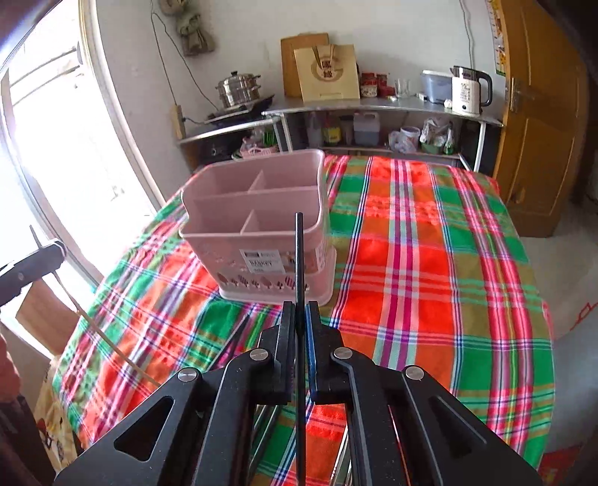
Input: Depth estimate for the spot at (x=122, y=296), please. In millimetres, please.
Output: 322 millimetres
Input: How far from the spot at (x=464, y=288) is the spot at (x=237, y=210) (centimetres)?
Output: 27.8 centimetres
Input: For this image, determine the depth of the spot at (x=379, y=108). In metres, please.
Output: 0.840 metres
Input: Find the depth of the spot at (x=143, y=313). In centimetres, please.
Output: 28.5 centimetres
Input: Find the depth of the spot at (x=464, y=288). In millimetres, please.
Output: 222 millimetres
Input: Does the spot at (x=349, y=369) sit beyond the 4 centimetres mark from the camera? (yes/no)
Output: yes
